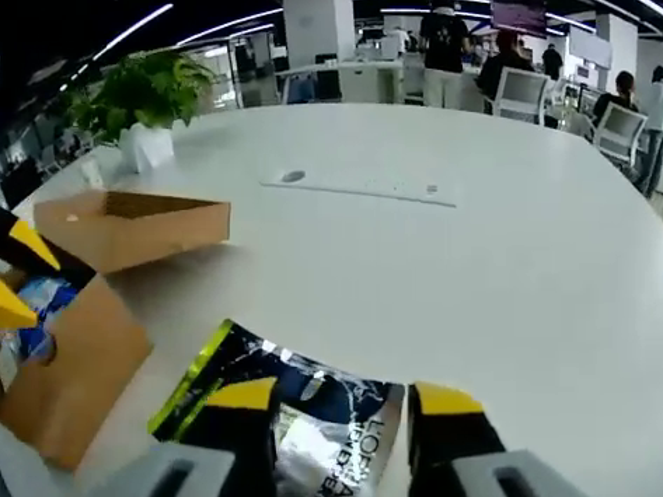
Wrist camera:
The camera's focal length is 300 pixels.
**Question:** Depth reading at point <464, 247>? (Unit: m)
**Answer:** roughly 0.287m

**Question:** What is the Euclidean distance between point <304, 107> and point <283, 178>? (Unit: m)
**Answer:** roughly 0.618m

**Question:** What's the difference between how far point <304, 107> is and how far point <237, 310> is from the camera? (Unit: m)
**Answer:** roughly 0.693m

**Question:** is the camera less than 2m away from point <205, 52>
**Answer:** no

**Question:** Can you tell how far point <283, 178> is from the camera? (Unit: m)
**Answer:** roughly 0.459m

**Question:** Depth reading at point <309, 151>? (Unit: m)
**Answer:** roughly 0.550m

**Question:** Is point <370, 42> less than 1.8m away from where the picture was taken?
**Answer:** no

